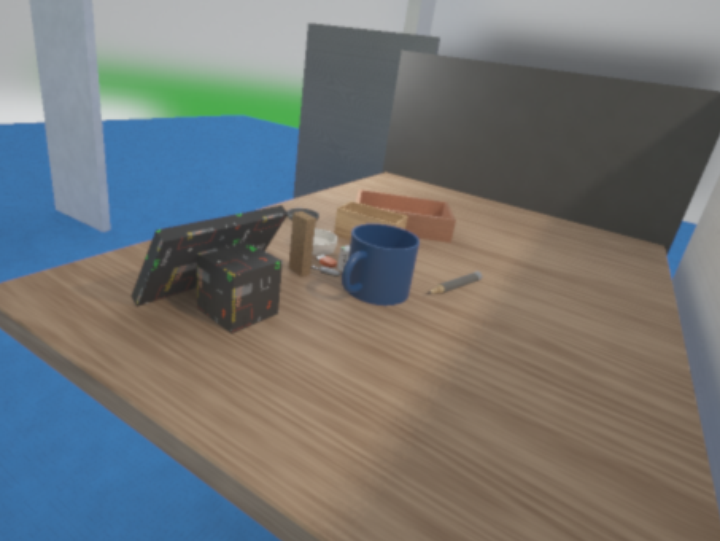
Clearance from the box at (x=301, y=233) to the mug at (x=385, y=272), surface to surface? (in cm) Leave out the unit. 5.0
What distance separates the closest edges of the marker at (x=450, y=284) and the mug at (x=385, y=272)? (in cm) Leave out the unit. 2.3
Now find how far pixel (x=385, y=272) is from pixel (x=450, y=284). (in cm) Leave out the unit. 12.4
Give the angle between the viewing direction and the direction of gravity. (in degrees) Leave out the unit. 65
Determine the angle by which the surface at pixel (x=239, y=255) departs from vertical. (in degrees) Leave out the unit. 90
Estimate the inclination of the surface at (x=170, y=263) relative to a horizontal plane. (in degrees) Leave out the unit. 59
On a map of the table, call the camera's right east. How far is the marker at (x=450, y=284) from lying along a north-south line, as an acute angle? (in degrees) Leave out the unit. 45
